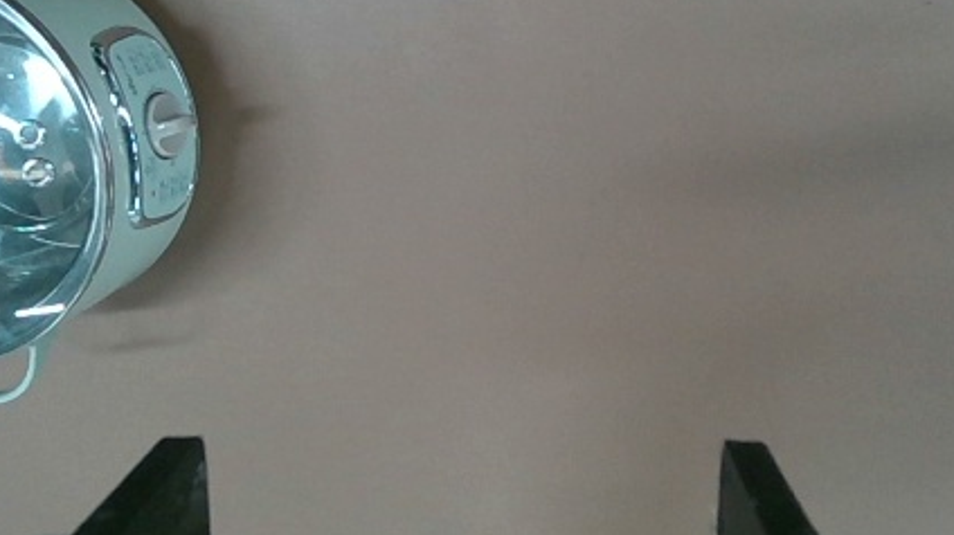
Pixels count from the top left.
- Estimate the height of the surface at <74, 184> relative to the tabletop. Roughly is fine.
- 9 centimeters
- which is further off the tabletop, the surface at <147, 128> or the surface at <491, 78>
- the surface at <147, 128>
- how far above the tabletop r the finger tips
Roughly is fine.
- 44 centimeters
